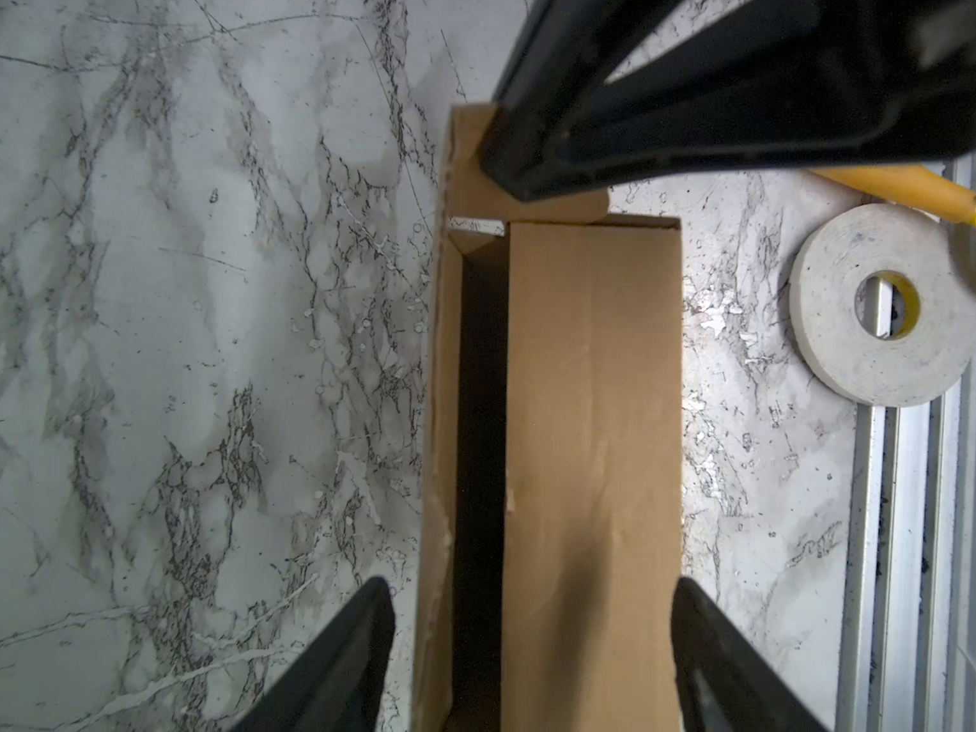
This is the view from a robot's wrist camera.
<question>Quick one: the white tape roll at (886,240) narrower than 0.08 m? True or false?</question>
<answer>False</answer>
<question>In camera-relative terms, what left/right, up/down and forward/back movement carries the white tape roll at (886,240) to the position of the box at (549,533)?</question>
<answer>0.220 m left, 0.112 m down and 0.159 m back</answer>
